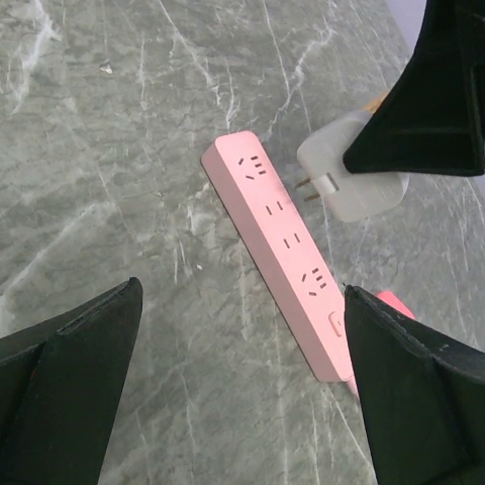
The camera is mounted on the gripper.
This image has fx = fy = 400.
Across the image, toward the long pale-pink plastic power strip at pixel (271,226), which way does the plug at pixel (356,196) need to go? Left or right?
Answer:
Left.
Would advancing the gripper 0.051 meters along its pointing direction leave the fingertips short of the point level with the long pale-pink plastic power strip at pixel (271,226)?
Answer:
Yes.
